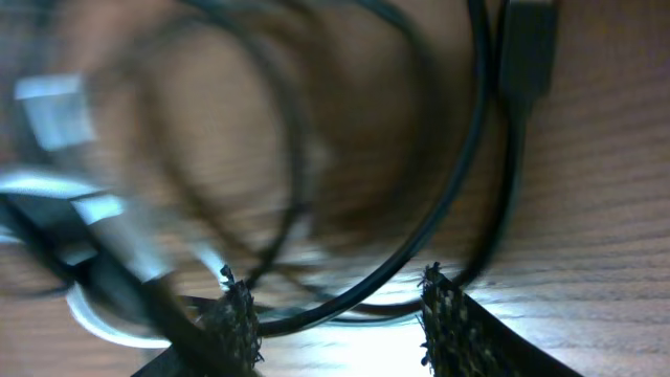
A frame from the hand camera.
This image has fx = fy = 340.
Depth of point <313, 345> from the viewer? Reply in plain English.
From the lens, point <313, 345> is about 131 millimeters away.

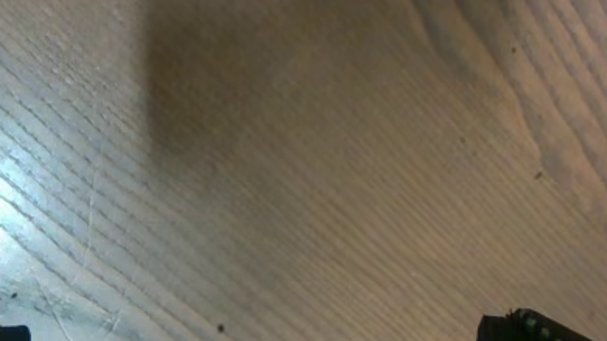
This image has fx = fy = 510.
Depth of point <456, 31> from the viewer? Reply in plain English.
From the lens, point <456, 31> is about 234 millimeters away.

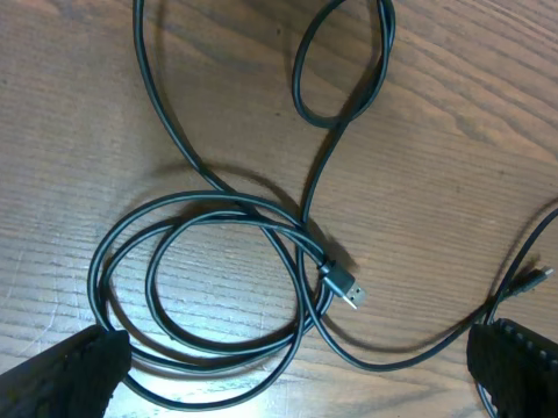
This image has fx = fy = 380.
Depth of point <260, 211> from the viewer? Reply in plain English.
From the lens, point <260, 211> is about 227 millimeters away.

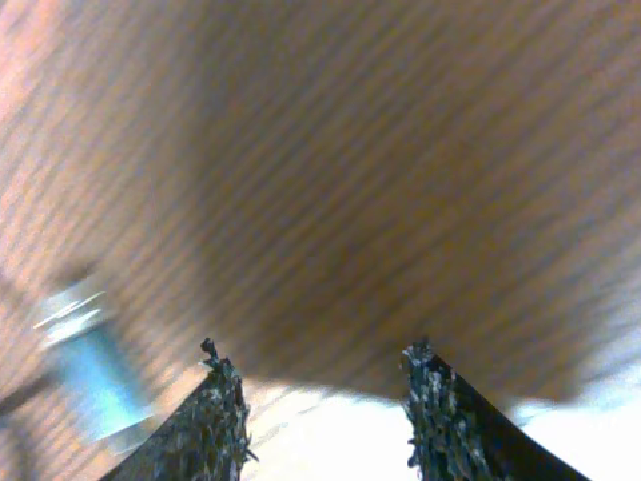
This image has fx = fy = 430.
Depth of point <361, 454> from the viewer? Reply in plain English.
From the lens, point <361, 454> is about 105 millimeters away.

